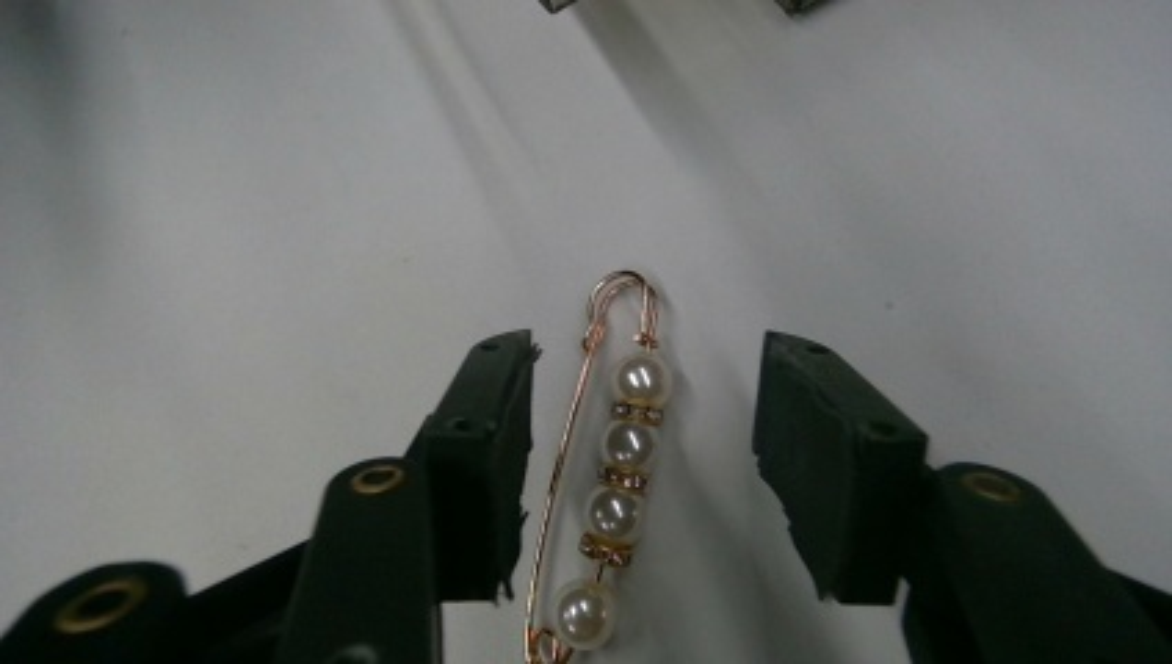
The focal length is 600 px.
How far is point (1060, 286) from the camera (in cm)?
11.6
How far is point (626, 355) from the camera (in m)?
0.124
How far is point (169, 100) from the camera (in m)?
0.168
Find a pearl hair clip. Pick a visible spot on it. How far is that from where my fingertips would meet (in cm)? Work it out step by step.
Where the fingertips would meet: at (632, 367), depth ≈ 11.2 cm
Pearl hair clip: at (639, 383), depth ≈ 12.0 cm
Forward = object depth - fingertip depth = 12.0 - 11.2 = 0.8 cm
Right of the fingertips ≈ 0.2 cm
Down from the fingertips ≈ 0.4 cm
Total distance = √(forward² + right² + down²) = √(0.8² + 0.2² + 0.4²) = 0.9 cm
